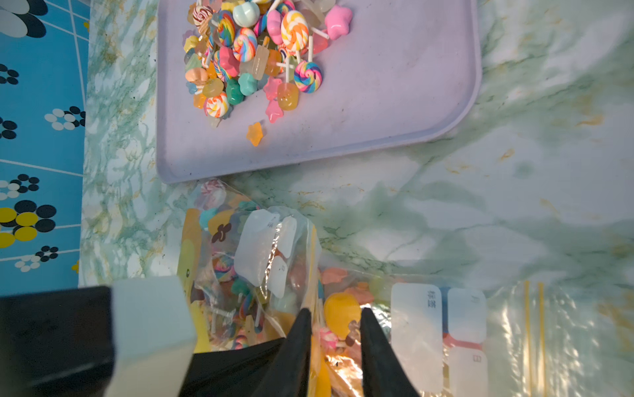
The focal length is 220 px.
Along the optical axis, pixel (180,114) is offset behind pixel (215,311) by 10.5 cm.
Out of pixel (69,92) and pixel (559,205), the one further from the camera is pixel (69,92).
The range from the camera to pixel (119,358) is 5.3 cm.
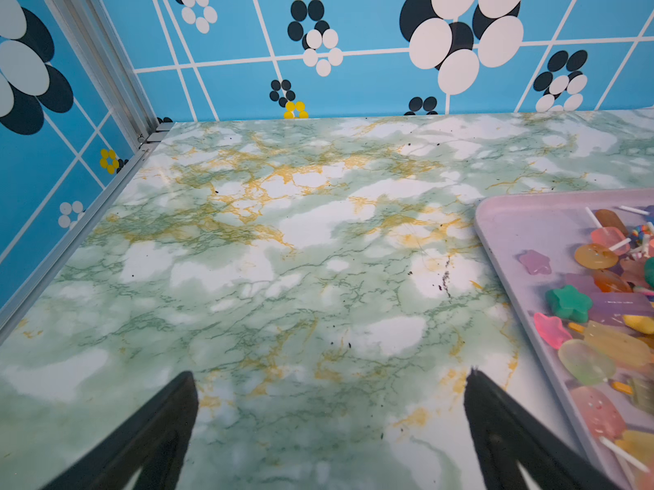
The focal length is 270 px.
Along the optical axis, pixel (405,75) is offset behind pixel (452,149) by 5.6 cm.
Out of pixel (175,359) and pixel (301,177), the one further from the camera is pixel (301,177).
The range from the camera to pixel (1,99) is 24.2 cm.
